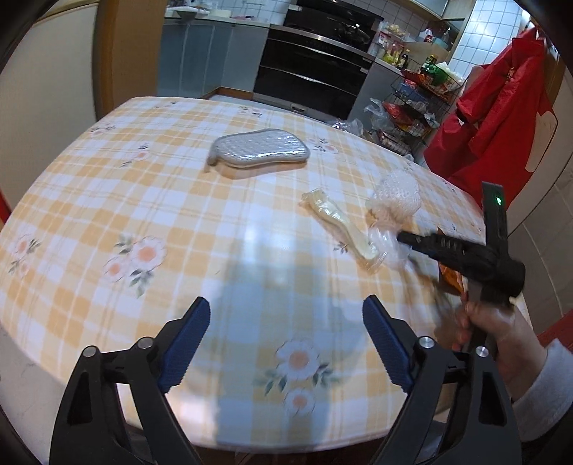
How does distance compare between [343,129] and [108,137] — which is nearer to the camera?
[108,137]

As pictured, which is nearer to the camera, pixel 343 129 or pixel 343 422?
pixel 343 422

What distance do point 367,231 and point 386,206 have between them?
0.151 ft

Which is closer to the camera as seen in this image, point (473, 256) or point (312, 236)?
point (473, 256)

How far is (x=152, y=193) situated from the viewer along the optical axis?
230 mm

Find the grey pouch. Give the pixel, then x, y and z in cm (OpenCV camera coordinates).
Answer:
(259, 152), at (-3.7, -12.4, 30.3)

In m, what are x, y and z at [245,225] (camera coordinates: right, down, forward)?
(-0.043, -0.013, 0.238)

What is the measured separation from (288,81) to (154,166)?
1.84 metres

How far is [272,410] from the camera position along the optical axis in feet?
0.44

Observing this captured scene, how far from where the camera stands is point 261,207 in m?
0.26

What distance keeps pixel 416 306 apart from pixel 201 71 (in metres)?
1.81

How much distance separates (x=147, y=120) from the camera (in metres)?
0.33

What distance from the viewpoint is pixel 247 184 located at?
0.28 metres

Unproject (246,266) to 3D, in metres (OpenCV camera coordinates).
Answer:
(-0.037, 0.028, 0.209)

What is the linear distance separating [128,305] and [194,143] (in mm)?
265

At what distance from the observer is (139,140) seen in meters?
0.29

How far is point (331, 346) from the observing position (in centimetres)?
18.1

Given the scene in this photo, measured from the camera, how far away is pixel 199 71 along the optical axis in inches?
45.86
